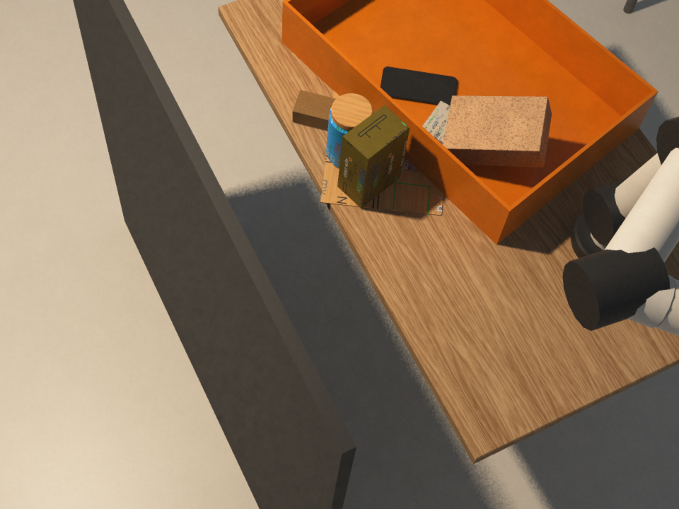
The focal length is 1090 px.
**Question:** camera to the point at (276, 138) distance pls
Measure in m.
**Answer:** About 2.9 m

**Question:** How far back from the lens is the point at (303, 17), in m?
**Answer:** About 2.0 m

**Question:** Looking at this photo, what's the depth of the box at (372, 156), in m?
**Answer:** About 1.8 m

